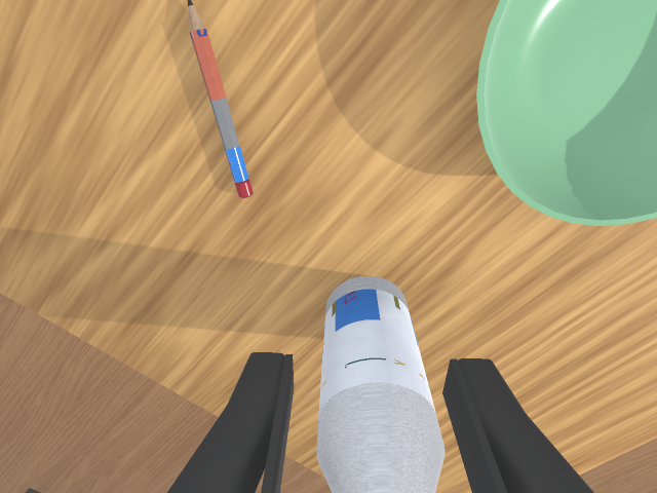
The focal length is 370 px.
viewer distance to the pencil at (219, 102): 7.2 inches
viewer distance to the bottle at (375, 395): 6.0 inches
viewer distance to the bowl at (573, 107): 7.2 inches
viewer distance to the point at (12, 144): 8.0 inches
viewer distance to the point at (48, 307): 10.0 inches
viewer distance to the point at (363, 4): 6.7 inches
